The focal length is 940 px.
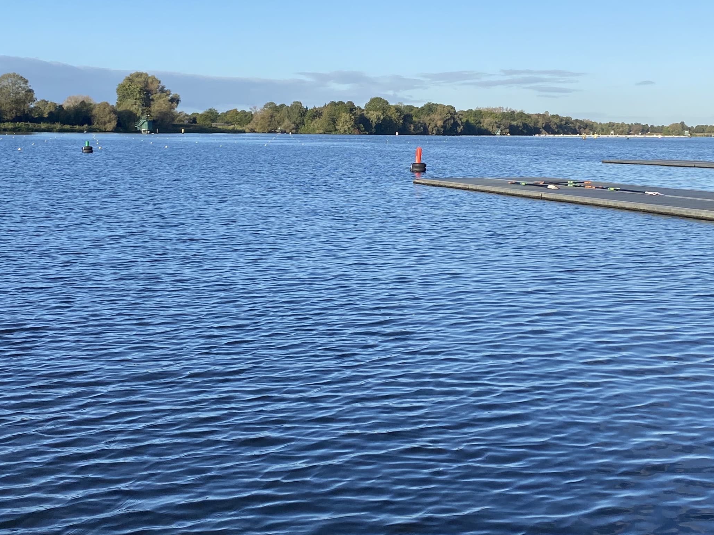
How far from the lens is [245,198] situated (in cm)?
3774

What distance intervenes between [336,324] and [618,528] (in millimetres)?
6924

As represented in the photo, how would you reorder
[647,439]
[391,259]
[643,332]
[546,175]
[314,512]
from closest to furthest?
[314,512], [647,439], [643,332], [391,259], [546,175]

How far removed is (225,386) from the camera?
956 centimetres

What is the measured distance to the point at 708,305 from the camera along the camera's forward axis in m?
13.6

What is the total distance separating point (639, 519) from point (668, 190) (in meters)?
31.0

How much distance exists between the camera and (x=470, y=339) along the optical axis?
38.5ft

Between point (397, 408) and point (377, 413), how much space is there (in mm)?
254

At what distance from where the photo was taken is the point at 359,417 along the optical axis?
8495 millimetres

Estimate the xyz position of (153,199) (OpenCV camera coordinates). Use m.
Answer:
(-7.85, -2.68, 36.62)

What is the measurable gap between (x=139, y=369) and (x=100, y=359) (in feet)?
2.42

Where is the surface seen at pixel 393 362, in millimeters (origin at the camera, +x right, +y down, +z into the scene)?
(413, 1053, 10519)

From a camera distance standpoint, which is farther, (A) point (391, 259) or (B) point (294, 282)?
(A) point (391, 259)

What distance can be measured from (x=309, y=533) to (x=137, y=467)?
1849 mm

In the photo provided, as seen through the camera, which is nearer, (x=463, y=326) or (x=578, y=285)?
(x=463, y=326)

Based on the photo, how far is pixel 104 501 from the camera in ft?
21.9

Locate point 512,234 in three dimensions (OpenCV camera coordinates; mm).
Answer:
(3919, -834, 23388)

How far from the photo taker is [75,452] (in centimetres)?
768

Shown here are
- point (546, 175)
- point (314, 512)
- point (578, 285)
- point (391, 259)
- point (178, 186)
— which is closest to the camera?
point (314, 512)

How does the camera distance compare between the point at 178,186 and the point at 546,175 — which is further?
the point at 546,175

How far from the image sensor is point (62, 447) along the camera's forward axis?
25.7 ft

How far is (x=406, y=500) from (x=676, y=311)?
25.9ft

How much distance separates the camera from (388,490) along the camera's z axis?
674 cm
